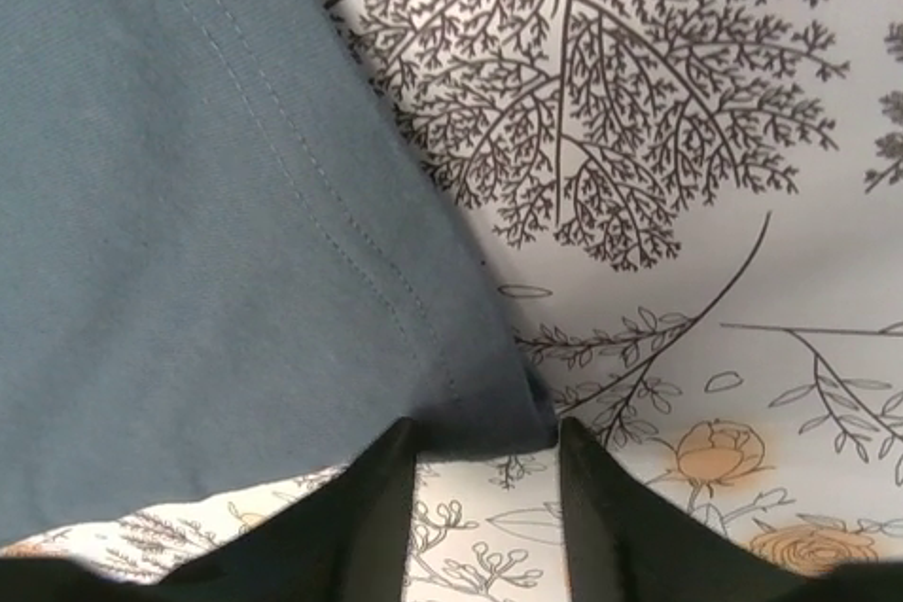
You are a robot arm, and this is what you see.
How far are you from the blue cloth at (182, 273)? Measure from the fingertips. Roughly is fine. -> roughly 7 cm
How far away from the fingertips is the floral cloth at (760, 129)? Roughly is fine. -> About 8 cm from the floral cloth at (760, 129).
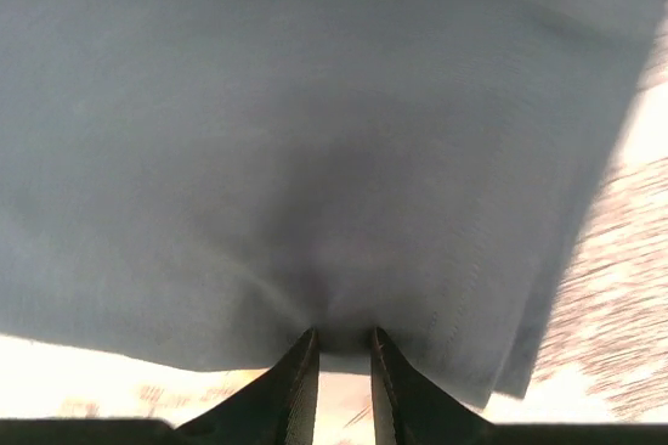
How far are you from the soft slate blue-grey cotton t-shirt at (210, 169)? Measure from the fingertips. Roughly is fine. -> roughly 6 cm
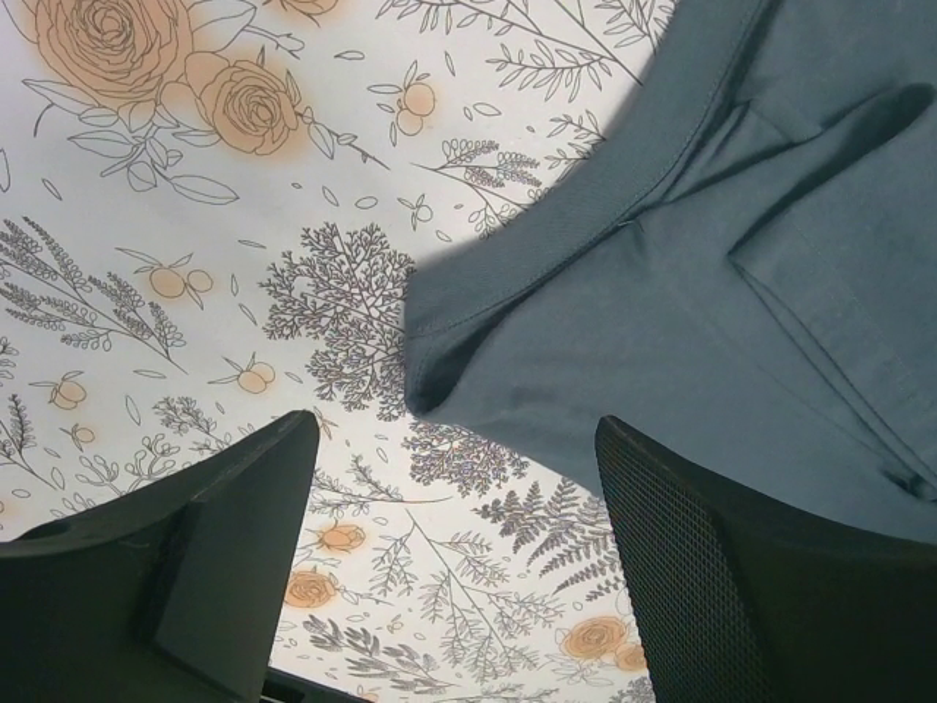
How far are you from the floral cloth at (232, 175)? Measure from the fingertips. Roughly is fine. -> roughly 11 cm
